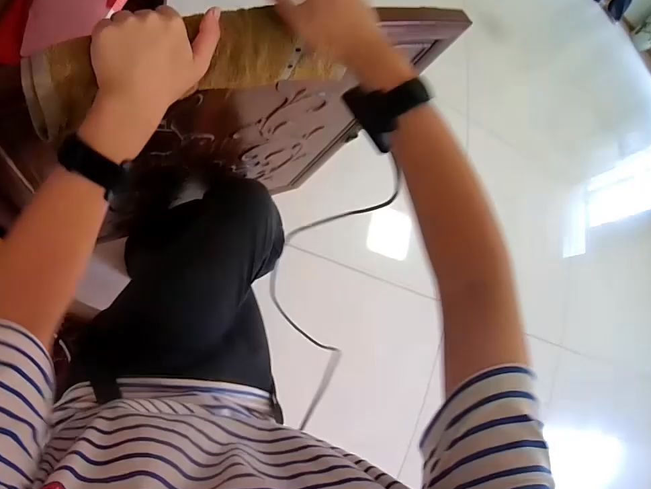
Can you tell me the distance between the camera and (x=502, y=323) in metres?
0.296

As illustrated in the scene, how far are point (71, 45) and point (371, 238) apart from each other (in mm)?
907

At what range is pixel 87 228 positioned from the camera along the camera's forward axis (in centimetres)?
27.7

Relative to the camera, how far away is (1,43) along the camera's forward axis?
19.61 inches

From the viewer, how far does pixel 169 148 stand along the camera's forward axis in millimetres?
519

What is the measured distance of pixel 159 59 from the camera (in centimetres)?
27.4

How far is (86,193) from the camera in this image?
26.7cm

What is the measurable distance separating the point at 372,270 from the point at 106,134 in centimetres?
91.9

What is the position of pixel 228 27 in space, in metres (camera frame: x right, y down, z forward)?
(-0.077, -0.191, 0.321)

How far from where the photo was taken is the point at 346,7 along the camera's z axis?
0.326 meters

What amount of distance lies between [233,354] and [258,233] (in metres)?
0.168

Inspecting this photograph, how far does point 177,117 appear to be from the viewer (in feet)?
1.485

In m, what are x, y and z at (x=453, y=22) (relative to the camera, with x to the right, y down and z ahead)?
(0.194, -0.291, 0.492)

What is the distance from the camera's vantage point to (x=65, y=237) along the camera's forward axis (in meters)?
0.260

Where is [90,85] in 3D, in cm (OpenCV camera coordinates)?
(-19.0, -13.3, 28.5)
